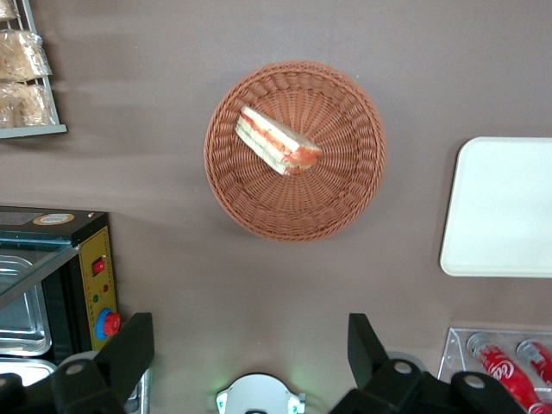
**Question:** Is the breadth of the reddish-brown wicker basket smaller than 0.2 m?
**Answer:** no

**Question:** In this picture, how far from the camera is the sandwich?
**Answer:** about 0.476 m

